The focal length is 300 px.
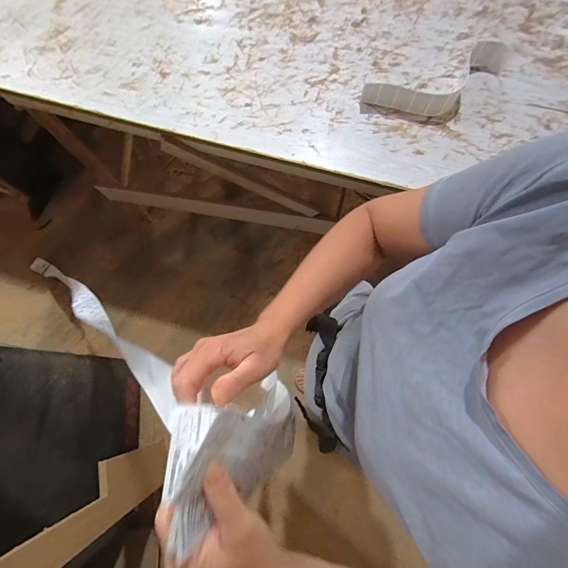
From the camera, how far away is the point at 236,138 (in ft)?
2.501

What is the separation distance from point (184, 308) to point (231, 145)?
3.308ft

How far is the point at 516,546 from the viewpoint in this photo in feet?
0.567

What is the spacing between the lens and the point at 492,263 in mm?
220

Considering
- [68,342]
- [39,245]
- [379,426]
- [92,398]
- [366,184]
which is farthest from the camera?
[39,245]

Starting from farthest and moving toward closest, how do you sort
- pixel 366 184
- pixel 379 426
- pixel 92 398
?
pixel 92 398, pixel 366 184, pixel 379 426

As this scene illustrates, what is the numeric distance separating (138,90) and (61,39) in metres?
0.304

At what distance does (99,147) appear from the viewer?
3.895 feet

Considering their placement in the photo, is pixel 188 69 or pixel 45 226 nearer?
pixel 188 69

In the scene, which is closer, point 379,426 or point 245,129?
point 379,426

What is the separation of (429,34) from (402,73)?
0.480 feet

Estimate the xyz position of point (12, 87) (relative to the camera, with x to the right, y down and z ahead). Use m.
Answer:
(-0.726, -0.525, 0.815)

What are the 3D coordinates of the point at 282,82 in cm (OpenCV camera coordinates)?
(-0.4, -54.1, 81.7)

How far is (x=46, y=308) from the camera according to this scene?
1.500 meters

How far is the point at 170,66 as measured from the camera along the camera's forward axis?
83.4cm

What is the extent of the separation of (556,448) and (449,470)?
0.065 m

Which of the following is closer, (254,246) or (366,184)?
(366,184)

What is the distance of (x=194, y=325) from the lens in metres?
1.595

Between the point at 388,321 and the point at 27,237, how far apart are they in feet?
6.188

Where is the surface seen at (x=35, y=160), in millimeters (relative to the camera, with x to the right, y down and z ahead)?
(-1118, -554, 1370)

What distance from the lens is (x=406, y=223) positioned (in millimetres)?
374

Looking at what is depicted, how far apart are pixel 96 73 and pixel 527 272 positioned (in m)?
1.087

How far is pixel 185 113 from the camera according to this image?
79.2 centimetres
